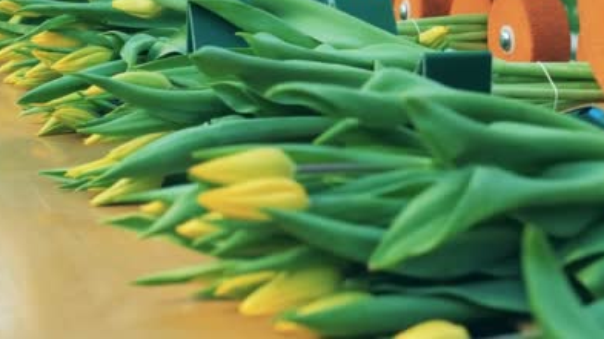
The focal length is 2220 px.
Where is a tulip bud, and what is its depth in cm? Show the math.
Location: (255, 198)
Opposite edges: (197, 201), (306, 194)
Size in the image = sqrt((306 - 197)^2 + (201 - 194)^2) = 109 px
Physical size: about 5.5 cm
Distance from the camera = focal length * physical size / size in the image = 2220 * 5.5 / 109 = 112.0 cm
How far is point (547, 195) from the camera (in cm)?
112.7
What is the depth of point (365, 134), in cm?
122.5
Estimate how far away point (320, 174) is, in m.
1.18
